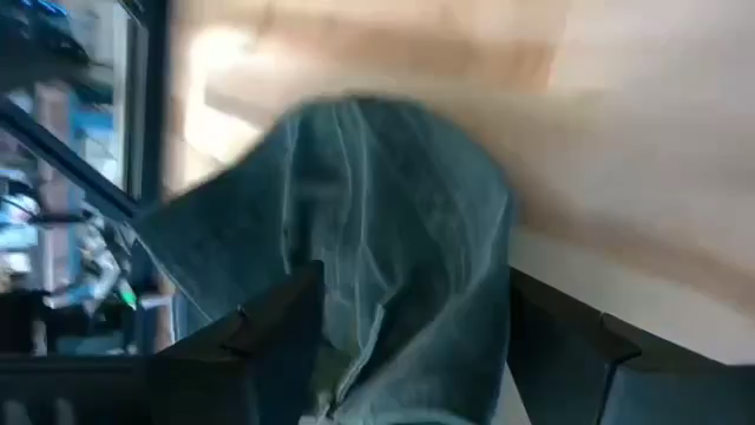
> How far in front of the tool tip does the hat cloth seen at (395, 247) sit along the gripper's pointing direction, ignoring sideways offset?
around 46mm
